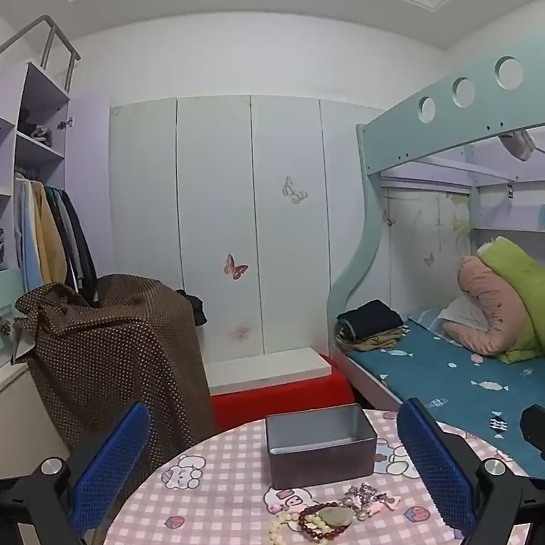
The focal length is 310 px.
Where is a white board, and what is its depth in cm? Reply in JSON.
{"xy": [287, 125], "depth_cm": 150.6}
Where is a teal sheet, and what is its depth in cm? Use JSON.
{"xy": [479, 394], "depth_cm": 99.2}
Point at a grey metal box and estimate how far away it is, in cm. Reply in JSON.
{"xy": [298, 458], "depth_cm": 36.6}
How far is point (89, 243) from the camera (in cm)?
134.7
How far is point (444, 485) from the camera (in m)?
0.068
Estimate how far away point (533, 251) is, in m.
1.345
